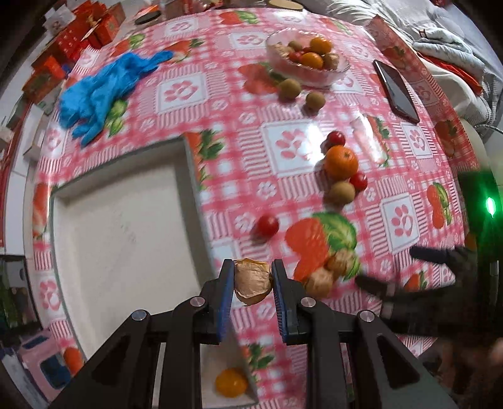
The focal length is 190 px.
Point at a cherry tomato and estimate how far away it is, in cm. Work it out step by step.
Position in the image: (268, 225)
Edges: (259, 233), (275, 217)
Size in the image = sqrt((275 - 259)^2 + (233 - 217)^2) = 23 px
Actual size ≈ 2.2 cm
Distance = focal length * actual size / size in the image = 190 * 2.2 / 23 = 18.2 cm
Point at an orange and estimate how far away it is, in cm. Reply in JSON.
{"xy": [341, 162], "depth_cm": 18.5}
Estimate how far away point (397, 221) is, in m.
0.21
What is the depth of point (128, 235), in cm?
18.2
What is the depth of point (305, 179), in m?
0.21
